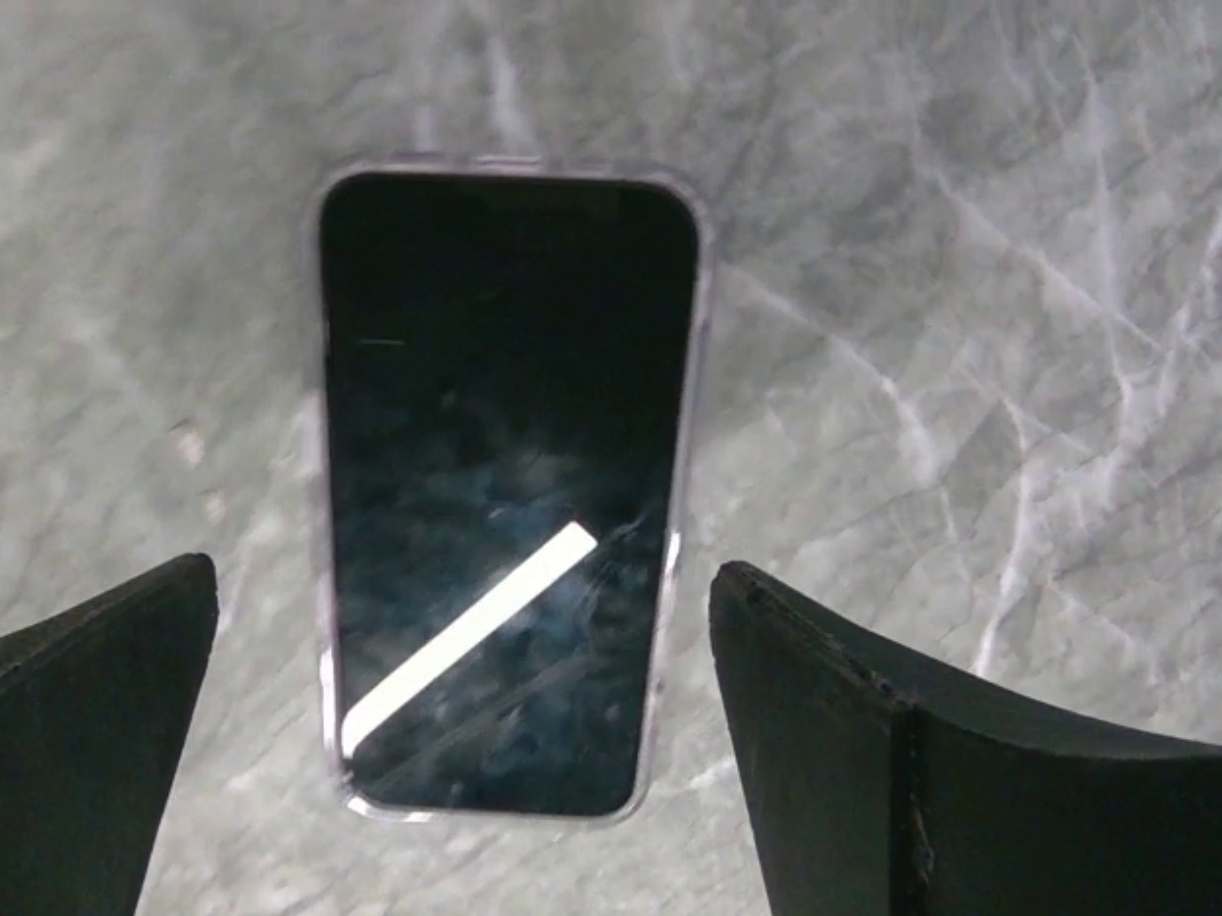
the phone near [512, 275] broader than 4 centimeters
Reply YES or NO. YES
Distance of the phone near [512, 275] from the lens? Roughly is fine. Close to 16 centimeters.
